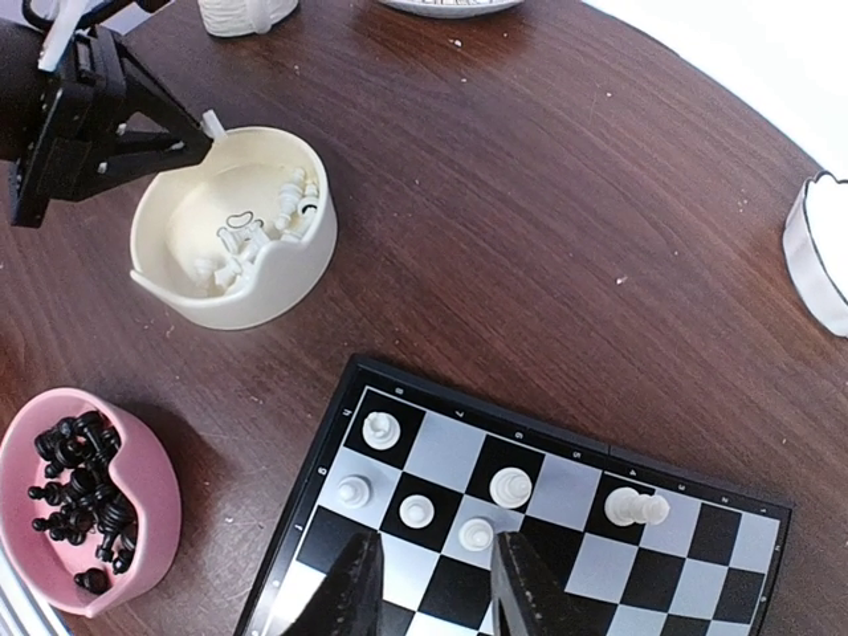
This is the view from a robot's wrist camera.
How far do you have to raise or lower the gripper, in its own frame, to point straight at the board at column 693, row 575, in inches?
The TCP, moving up or down in the tool frame to center on the board at column 693, row 575, needs to go 4.5 in down.
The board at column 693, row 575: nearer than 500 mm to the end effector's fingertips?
yes
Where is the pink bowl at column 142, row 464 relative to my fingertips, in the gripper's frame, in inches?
It's 5.7 in to the left, 2.2 in down and 3.0 in forward.
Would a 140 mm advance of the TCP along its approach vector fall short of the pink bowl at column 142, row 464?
no
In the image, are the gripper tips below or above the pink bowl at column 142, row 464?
In the image, the gripper tips are below the pink bowl at column 142, row 464.
